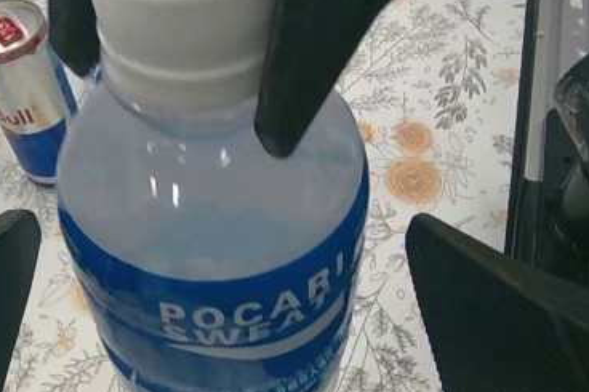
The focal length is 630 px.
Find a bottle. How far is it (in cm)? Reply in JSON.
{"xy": [216, 248], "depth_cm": 10.1}
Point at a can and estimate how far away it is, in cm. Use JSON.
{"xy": [15, 64], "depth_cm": 35.9}
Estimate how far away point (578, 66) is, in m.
0.33
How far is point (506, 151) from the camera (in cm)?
45.2
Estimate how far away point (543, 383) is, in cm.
8.5
